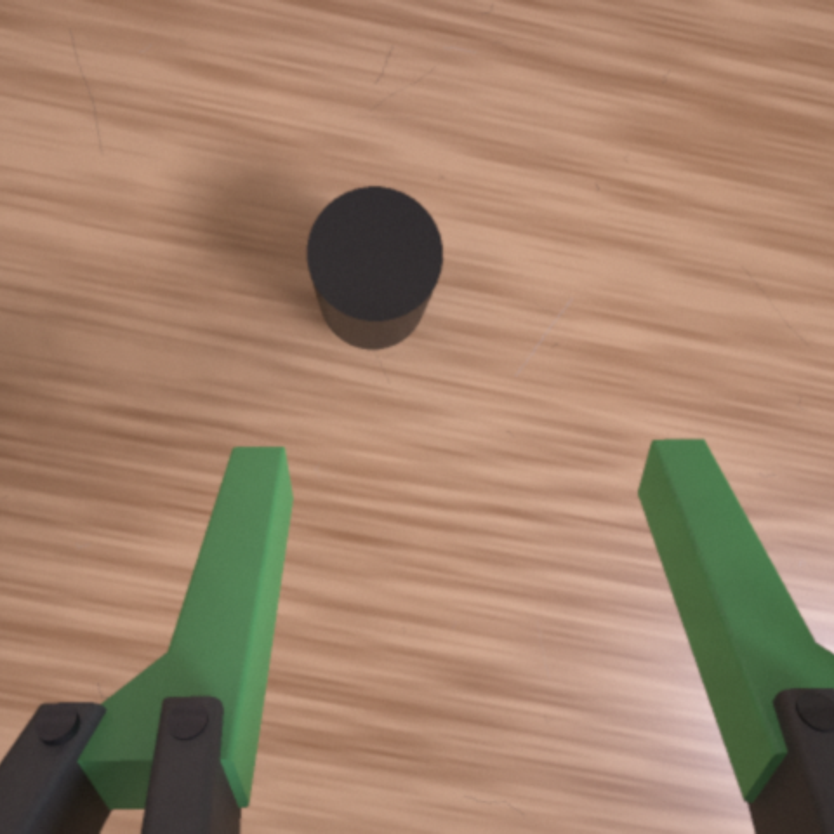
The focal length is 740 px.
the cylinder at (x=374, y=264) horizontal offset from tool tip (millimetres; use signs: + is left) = 17
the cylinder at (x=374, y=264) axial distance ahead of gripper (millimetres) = 67
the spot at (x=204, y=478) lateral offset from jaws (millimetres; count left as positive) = 69
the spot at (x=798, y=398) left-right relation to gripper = right
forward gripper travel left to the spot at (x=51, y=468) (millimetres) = 66
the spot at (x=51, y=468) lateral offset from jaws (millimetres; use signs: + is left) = 114
